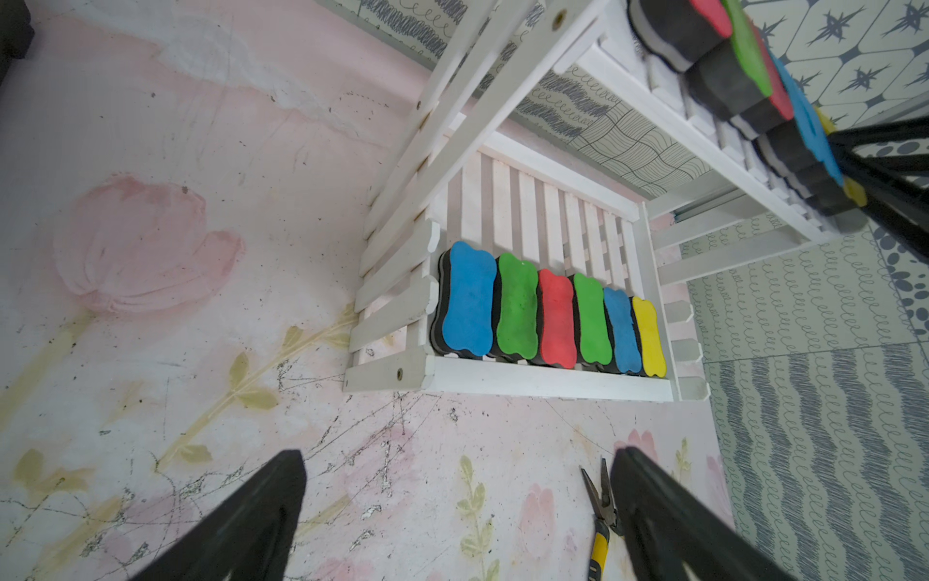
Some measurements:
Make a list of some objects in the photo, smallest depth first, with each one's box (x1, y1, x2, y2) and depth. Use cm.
1. blue eraser: [442, 241, 497, 357], 21.0 cm
2. red eraser: [533, 269, 578, 369], 24.8 cm
3. blue eraser: [604, 288, 642, 373], 28.5 cm
4. yellow eraser: [632, 297, 667, 378], 30.5 cm
5. pliers: [581, 458, 622, 581], 40.4 cm

